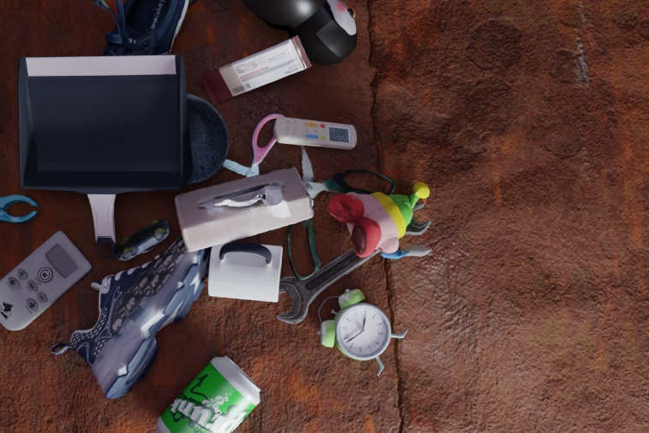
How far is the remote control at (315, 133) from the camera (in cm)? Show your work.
Opposite edges: (273, 128), (357, 139)
Actual size across the view ≈ 12.4 cm
Size in the image = √((357 − 273)² + (139 − 128)²) = 85 px
Focal length ≈ 780 px
Depth = focal length × actual size / size in the image = 780 × 12.4 / 85 = 113.8 cm
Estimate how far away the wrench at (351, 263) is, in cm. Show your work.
Opposite edges: (277, 319), (415, 219)
Actual size across the view ≈ 24.7 cm
Size in the image = √((415 − 277)² + (319 − 219)²) = 170 px
Depth = focal length × actual size / size in the image = 780 × 24.7 / 170 = 113.3 cm
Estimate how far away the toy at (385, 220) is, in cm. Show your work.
Opposite edges: (332, 198), (427, 198)
Actual size across the view ≈ 13.5 cm
Size in the image = 427 − 332 = 95 px
Depth = focal length × actual size / size in the image = 780 × 13.5 / 95 = 110.8 cm
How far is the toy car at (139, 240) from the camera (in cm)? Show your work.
Opposite edges: (116, 258), (168, 224)
Actual size across the view ≈ 9.0 cm
Size in the image = √((168 − 116)² + (258 − 224)²) = 62 px
Depth = focal length × actual size / size in the image = 780 × 9.0 / 62 = 113.2 cm
